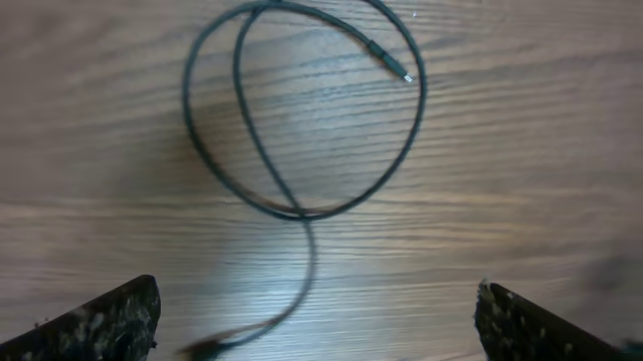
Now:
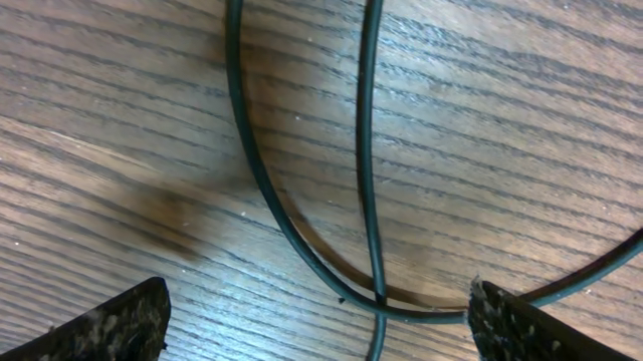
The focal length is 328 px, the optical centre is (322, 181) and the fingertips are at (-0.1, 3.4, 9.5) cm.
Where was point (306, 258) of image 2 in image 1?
[260, 209]
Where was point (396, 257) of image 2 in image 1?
[301, 194]
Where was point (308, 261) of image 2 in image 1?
[263, 212]
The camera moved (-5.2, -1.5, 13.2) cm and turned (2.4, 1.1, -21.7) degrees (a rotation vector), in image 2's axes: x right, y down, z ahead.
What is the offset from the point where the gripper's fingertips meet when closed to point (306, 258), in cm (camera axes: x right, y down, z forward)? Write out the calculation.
In image 1: (260, 209)
Lens distortion: small
Corrected for the turn = (260, 209) rotated by (-2.4, -1.1, 21.7) degrees = (245, 196)
Parallax in y = 196 − 258 = -62 px
Pixels from centre = 196 − 181 = 15 px
Depth = (focal length × move down − pixels from centre × move ahead) ÷ parallax = (328 × (-1.5) − 15 × 13.2) ÷ (-62) = (-492 − 198) ÷ (-62) = -690 ÷ (-62) = 11.1 cm
Right of the camera = (x − centre x) × depth ÷ focal length = (306 − 322) × 11.1 ÷ 328 = -0.5 cm
Down from the camera = (y − centre y) × depth ÷ focal length = (258 − 181) × 11.1 ÷ 328 = 2.6 cm
From the fingertips = (right, down, depth) − fingertips = (-0.5, 2.6, 11.1) − (-0.1, 3.4, 9.5) = (-0.4, -0.8, 1.6) cm
Would closing now pinch that exact spot? no
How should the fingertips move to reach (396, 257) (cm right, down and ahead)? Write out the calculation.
In image 1: (301, 194)
Lens distortion: small
Corrected for the turn = (301, 194) rotated by (-2.4, -1.1, 21.7) degrees = (289, 198)
Parallax in x = 289 − 396 = -107 px
Pixels from centre = 289 − 322 = -33 px
Depth = (focal length × move right − pixels from centre × move ahead) ÷ parallax = (328 × (-5.2) − (-33) × 13.2) ÷ (-107) = (-1705.6 − (-435.6)) ÷ (-107) = -1270 ÷ (-107) = 11.9 cm
Right of the camera = (x − centre x) × depth ÷ focal length = (396 − 322) × 11.9 ÷ 328 = 2.7 cm
Down from the camera = (y − centre y) × depth ÷ focal length = (257 − 181) × 11.9 ÷ 328 = 2.8 cm
From the fingertips = (right, down, depth) − fingertips = (2.7, 2.8, 11.9) − (-0.1, 3.4, 9.5) = (2.8, -0.6, 2.4) cm
Would closing now pinch that exact spot? no
